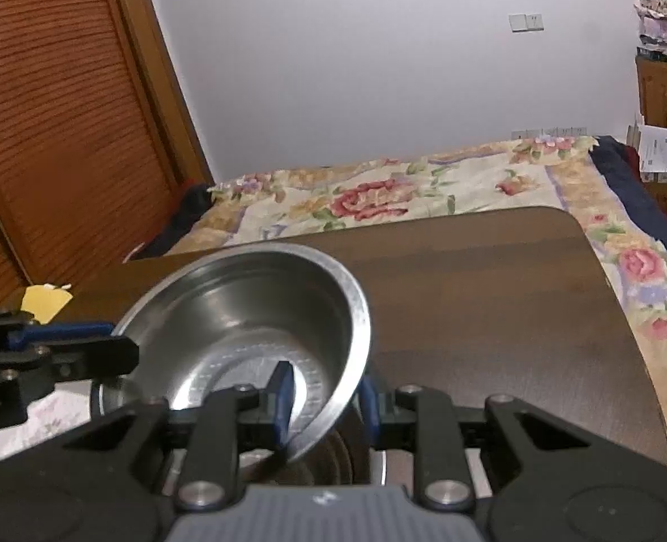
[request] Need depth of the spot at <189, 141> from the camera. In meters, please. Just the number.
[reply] 2.332
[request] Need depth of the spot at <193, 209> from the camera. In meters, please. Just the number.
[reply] 1.397
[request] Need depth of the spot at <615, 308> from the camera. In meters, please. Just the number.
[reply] 0.261
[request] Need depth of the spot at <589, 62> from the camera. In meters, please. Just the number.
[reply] 1.633
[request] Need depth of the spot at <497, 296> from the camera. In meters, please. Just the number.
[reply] 0.316
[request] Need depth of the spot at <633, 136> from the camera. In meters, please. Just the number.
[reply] 1.576
